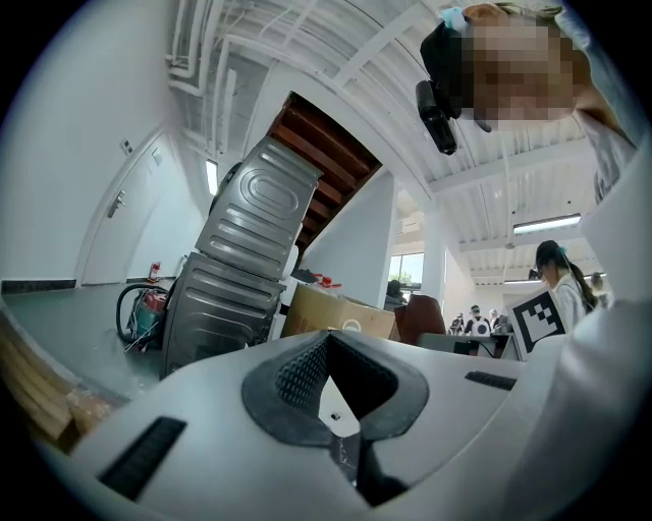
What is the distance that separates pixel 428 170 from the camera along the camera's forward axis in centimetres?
161.9

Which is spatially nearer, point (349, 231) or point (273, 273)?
point (273, 273)

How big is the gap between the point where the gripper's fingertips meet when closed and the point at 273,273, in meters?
0.774

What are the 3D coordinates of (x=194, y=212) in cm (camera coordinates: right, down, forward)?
(-334.9, -113.0, 307.4)

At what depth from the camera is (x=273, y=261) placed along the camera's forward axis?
82.5 cm

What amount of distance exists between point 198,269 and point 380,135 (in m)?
1.784

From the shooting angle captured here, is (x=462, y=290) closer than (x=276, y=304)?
No

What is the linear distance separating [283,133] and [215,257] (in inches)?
59.01

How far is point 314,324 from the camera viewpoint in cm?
82.5

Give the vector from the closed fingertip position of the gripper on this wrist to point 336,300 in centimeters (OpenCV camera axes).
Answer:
(4.1, 17.3, 66.3)

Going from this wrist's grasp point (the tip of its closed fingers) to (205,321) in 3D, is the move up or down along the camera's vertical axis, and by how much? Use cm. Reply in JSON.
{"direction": "down", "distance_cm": 25.7}

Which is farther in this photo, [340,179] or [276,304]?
[340,179]

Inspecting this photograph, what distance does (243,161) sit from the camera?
75.3cm

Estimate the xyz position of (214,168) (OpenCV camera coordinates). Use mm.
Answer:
(-1886, -1486, 2019)

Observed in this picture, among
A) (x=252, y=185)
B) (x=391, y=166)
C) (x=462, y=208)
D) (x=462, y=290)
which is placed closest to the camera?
(x=252, y=185)

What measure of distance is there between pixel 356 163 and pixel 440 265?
5.282 feet

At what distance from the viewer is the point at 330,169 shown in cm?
166.4

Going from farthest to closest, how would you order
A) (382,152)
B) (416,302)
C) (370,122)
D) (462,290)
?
(462,290) > (382,152) > (370,122) > (416,302)

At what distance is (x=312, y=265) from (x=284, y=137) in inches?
70.19

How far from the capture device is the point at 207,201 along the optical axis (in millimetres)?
3544

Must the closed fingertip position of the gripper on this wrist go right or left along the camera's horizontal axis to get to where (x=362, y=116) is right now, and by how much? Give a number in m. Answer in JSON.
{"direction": "right", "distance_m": 0.309}

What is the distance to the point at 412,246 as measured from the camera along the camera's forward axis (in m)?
4.657

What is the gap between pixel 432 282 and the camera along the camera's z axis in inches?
65.24

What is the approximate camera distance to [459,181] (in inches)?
55.64

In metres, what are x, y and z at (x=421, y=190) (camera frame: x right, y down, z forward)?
(1.187, -0.838, 1.677)

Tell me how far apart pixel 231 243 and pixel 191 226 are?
3.995 m

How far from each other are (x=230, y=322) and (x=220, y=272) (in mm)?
256
